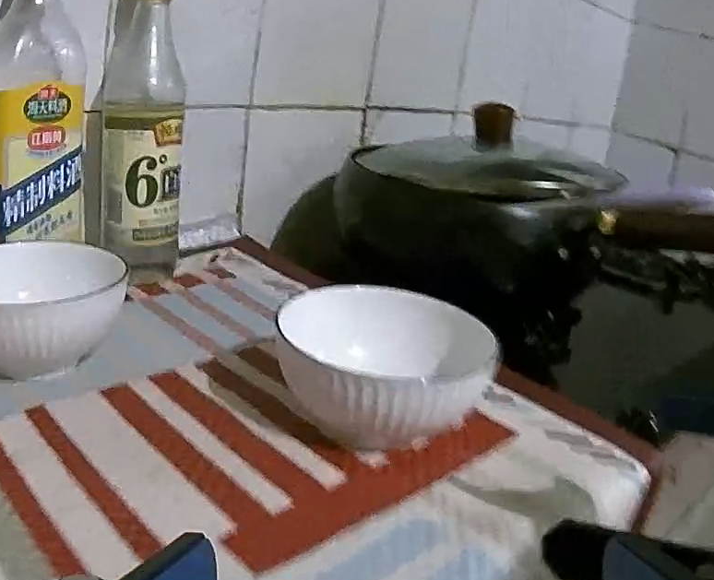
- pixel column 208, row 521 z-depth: 28.5 cm.
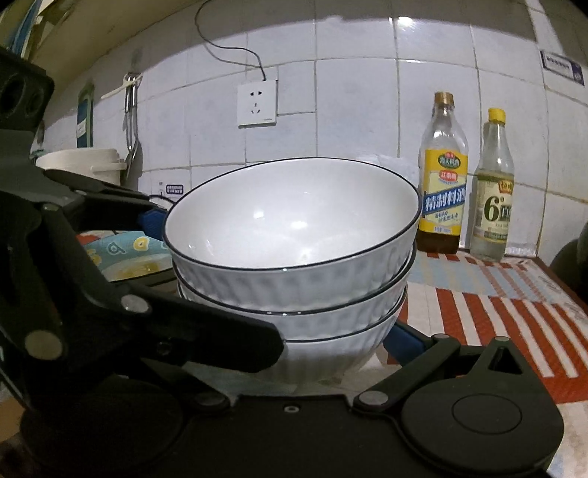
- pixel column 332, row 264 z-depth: 7.4 cm.
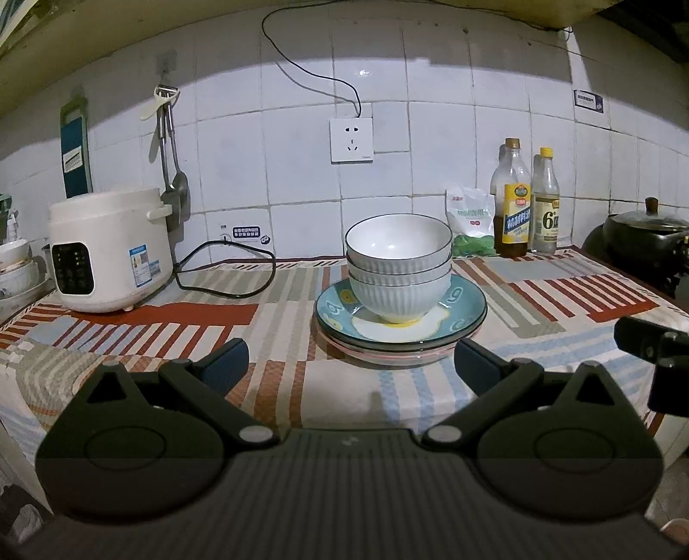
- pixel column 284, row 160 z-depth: 62.8 cm.
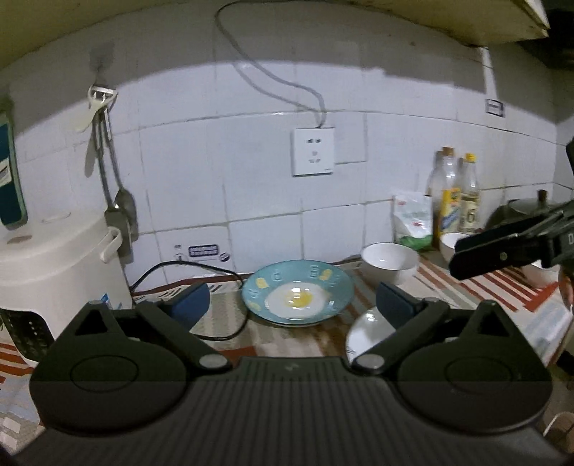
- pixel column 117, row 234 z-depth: 40.5 cm.
